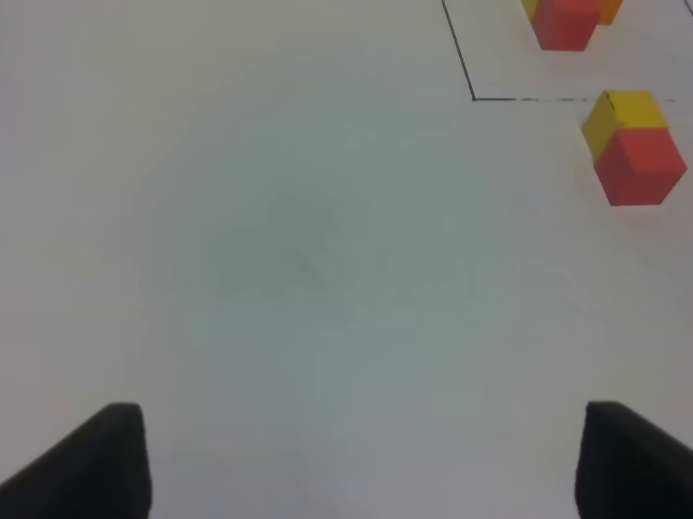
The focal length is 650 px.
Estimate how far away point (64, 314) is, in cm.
38.1
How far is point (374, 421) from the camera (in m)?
0.36
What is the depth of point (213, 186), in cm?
44.6
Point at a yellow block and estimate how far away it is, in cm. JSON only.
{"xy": [619, 108], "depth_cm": 47.4}
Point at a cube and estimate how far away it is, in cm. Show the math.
Position in the image: (641, 164)
Endpoints: (640, 129), (641, 205)
Apparent span = sqrt((641 - 640)^2 + (205 - 129)^2) = 76 px
True span: about 5.3 cm
Distance from the camera = focal length * true span / apparent span = 650 * 5.3 / 76 = 45.3 cm
